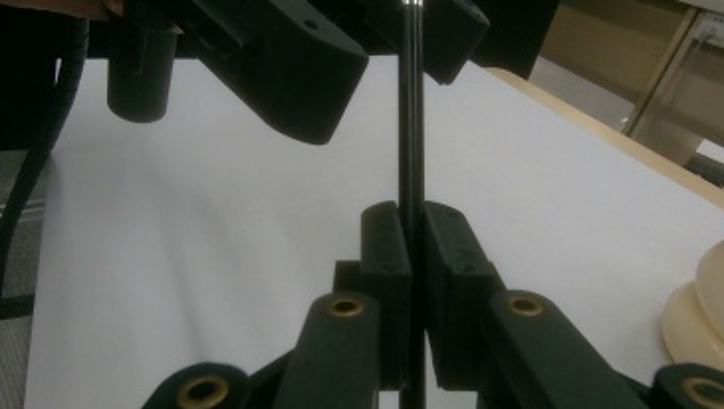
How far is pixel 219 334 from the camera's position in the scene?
0.208 meters

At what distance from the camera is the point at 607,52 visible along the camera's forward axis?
131.3cm

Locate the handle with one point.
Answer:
[409, 149]

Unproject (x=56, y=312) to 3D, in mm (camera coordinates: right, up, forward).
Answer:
(-146, -52, 206)

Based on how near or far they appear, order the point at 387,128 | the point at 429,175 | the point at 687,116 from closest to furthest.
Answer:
the point at 429,175
the point at 387,128
the point at 687,116

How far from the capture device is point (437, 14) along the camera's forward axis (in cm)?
14.1

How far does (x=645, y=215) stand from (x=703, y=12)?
1096 mm

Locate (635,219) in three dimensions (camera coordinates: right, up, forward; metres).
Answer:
(0.217, -0.012, 0.336)

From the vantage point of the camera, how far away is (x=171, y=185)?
0.970ft

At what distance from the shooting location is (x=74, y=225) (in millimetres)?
254

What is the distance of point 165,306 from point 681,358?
0.265m

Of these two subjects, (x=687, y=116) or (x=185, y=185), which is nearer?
(x=185, y=185)

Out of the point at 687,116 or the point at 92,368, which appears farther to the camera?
the point at 687,116

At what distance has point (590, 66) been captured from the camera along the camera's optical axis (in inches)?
53.79

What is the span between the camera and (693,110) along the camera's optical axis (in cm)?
112.7

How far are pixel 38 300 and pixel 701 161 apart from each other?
58.30 inches

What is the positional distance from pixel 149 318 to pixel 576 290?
242 millimetres

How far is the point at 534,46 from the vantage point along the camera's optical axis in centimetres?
105.1
